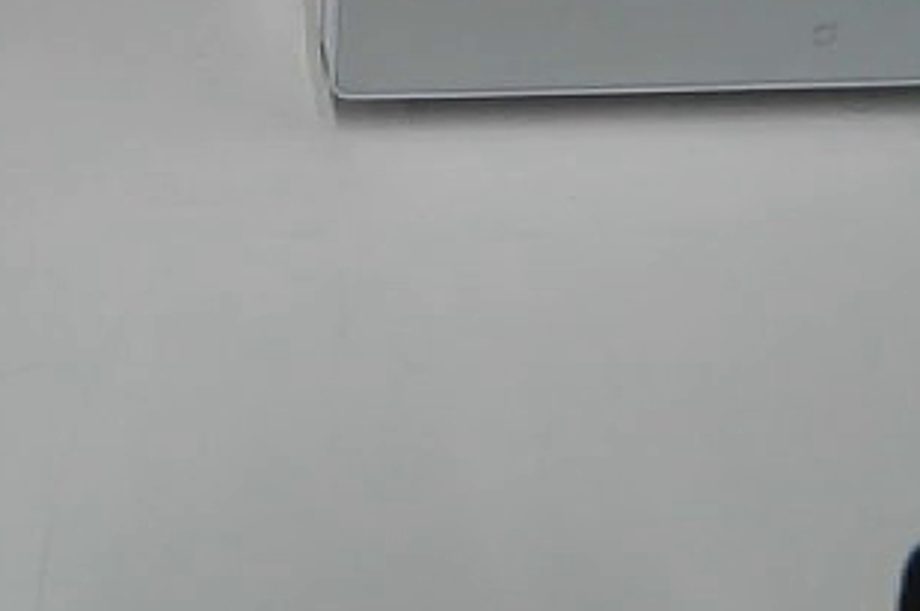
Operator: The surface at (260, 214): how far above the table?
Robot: 0 mm
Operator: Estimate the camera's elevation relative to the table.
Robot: 366 mm
